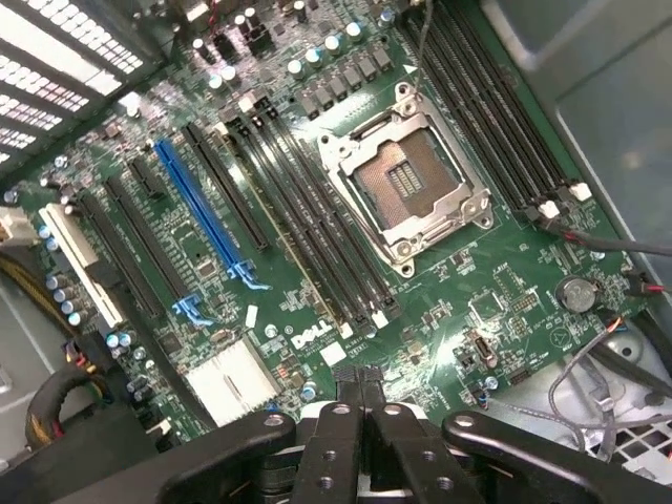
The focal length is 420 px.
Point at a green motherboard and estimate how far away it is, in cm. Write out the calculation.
Pixel: (469, 317)
Endpoints: (163, 70), (485, 399)
Size in pixels = sqrt((485 - 163)**2 + (399 - 70)**2) = 460 px
Actual size ~ 28.5 cm
Distance from the camera = focal length * actual size / size in pixels = 420 * 28.5 / 460 = 26.0 cm
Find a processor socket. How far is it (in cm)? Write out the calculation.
Pixel: (404, 177)
Endpoints: (367, 121), (444, 236)
Size in pixels = sqrt((444 - 367)**2 + (236 - 121)**2) = 138 px
Actual size ~ 8.4 cm
Distance from the camera = focal length * actual size / size in pixels = 420 * 8.4 / 138 = 25.6 cm
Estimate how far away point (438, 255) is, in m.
0.255
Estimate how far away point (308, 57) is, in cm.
24.7
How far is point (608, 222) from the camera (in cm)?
24.9
